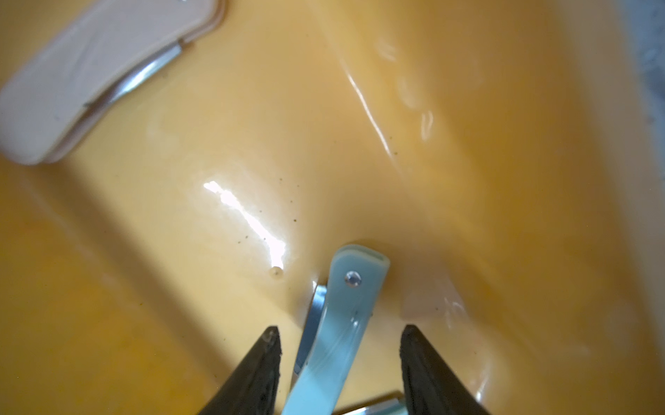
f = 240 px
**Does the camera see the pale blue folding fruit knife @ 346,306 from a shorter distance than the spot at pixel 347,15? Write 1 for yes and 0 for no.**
0

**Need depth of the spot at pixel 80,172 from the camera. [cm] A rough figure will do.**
Depth: 10cm.

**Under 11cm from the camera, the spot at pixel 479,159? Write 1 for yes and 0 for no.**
1

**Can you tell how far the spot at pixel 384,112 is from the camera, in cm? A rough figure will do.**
9cm.

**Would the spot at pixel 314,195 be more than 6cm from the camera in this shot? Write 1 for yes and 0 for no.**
1

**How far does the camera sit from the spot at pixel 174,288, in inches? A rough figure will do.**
The spot at pixel 174,288 sits about 4in away.

